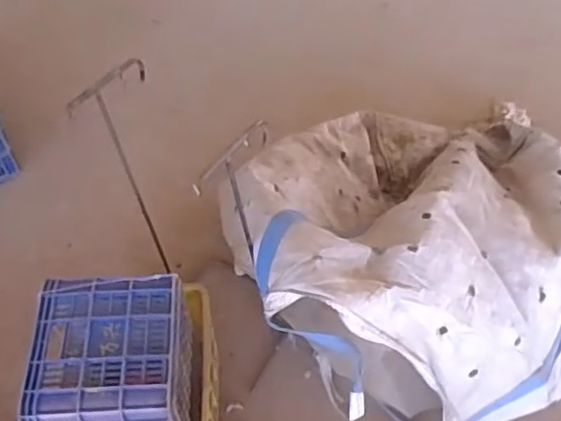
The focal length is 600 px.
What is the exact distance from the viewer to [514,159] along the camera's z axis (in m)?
1.743

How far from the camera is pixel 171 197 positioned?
2471 millimetres

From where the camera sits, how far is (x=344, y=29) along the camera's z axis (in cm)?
281.7

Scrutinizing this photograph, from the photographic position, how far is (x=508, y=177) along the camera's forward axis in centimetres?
169.5

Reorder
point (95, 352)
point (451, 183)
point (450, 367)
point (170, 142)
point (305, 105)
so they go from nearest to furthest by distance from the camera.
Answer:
point (95, 352)
point (450, 367)
point (451, 183)
point (170, 142)
point (305, 105)

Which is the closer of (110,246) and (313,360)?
(313,360)

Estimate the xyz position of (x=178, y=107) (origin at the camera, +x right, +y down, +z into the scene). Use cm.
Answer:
(-40.1, -38.3, 247.9)

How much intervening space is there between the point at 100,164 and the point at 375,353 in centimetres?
117.9

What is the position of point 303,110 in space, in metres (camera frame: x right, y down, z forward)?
(0.097, -0.410, 2.730)

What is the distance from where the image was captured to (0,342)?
1822mm

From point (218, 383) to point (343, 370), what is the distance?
35.1 centimetres

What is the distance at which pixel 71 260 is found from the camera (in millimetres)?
2082

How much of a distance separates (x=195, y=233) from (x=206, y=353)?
2.085 ft

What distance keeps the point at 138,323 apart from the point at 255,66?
1664mm

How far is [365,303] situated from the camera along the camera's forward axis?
123.4cm

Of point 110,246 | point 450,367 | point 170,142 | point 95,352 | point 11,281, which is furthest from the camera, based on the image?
point 170,142

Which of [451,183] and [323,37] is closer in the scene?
[451,183]

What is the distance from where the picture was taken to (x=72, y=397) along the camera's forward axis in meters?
1.088

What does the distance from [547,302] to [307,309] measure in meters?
0.591

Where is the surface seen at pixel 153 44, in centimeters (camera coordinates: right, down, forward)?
(-47.2, -59.3, 239.7)

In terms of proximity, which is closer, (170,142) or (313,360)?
(313,360)

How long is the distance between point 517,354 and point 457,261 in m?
0.273

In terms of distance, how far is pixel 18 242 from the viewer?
192.8 centimetres
